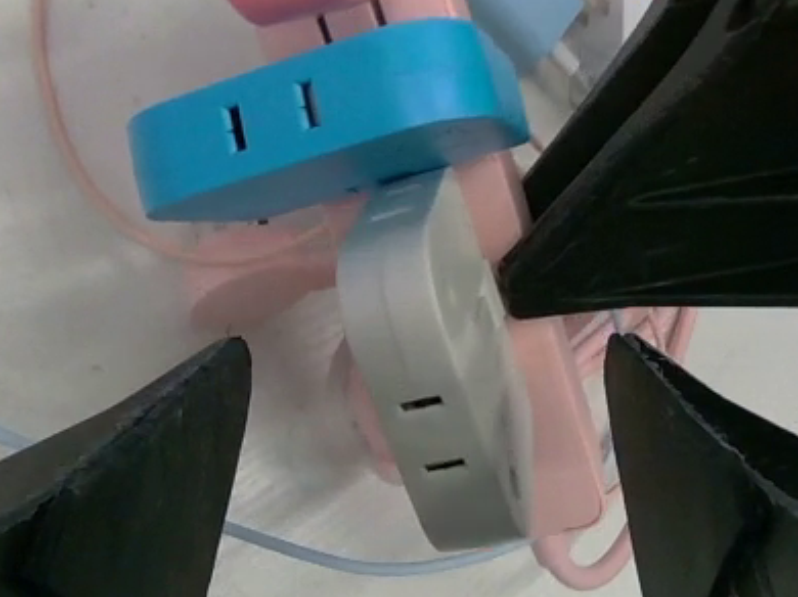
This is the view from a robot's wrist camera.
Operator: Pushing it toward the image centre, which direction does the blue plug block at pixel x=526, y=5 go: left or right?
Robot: left
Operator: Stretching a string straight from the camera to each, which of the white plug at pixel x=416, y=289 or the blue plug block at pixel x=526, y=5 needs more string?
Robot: the blue plug block
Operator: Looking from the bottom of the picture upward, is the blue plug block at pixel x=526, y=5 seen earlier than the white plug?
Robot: no
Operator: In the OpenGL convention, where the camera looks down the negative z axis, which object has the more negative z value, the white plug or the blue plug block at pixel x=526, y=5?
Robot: the blue plug block
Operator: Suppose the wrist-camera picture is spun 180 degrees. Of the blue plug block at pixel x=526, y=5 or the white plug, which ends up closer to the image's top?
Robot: the white plug
